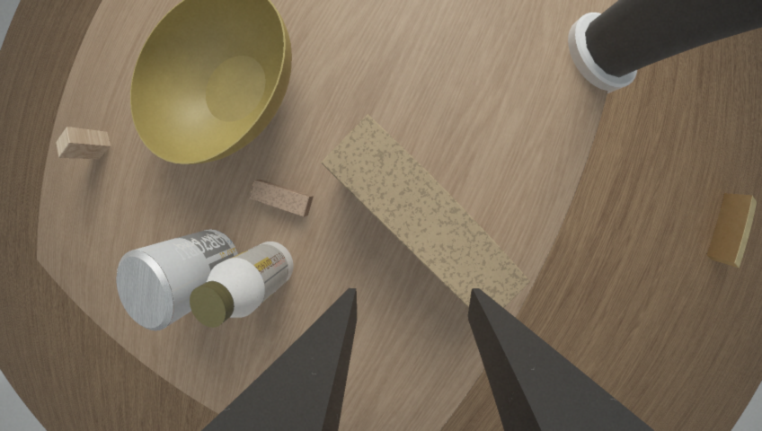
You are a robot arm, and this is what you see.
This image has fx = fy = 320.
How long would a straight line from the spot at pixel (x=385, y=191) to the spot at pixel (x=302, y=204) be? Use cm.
about 10 centimetres
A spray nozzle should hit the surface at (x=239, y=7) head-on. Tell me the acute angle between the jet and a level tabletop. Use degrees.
about 26°
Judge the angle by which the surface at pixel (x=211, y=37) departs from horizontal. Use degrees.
about 44°
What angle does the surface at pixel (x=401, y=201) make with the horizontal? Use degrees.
about 0°
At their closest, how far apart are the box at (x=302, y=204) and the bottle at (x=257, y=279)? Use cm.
about 4 centimetres
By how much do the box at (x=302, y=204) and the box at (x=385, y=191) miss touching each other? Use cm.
about 4 centimetres
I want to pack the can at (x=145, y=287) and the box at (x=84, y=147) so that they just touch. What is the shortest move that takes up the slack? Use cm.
about 19 centimetres
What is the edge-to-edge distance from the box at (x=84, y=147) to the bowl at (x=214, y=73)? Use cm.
about 12 centimetres
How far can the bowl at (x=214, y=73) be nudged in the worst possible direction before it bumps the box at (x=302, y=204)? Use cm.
about 4 centimetres
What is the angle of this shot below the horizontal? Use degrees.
about 83°
